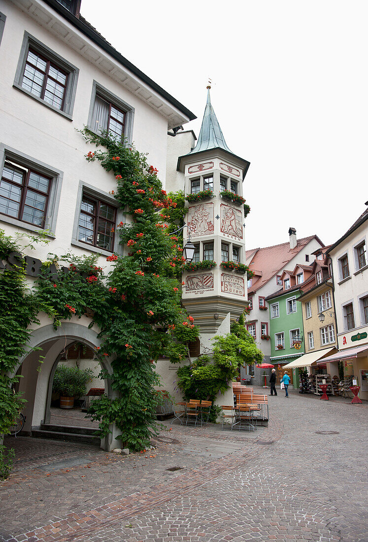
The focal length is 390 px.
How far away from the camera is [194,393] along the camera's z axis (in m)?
15.6

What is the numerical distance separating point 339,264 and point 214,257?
1324cm

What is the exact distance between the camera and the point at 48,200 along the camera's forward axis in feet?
31.4

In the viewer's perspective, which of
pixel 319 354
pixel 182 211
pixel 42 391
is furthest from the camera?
pixel 319 354

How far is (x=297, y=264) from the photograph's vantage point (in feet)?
128

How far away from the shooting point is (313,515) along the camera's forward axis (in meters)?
5.42

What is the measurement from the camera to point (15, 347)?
293 inches

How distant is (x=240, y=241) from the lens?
17.8m

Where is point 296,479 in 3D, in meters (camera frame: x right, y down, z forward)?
(2.10, 3.88, 7.25)

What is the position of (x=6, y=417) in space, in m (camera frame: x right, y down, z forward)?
(-3.20, 2.63, 7.00)

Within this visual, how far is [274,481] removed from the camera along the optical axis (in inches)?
281

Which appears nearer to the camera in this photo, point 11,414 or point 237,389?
point 11,414

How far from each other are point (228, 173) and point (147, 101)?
638cm

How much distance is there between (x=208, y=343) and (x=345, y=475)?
8910mm

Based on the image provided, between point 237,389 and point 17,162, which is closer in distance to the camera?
point 17,162

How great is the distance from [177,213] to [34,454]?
1185 centimetres

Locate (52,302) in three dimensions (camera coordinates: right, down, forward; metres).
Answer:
(-2.87, 0.68, 8.52)

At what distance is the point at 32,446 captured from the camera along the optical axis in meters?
10.3

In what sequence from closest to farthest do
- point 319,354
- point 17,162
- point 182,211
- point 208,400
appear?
point 17,162
point 208,400
point 182,211
point 319,354

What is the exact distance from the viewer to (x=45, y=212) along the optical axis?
941 centimetres

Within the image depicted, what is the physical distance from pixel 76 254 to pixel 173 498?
233 inches

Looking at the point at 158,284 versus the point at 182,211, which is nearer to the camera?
the point at 158,284

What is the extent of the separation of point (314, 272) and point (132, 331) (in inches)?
1067
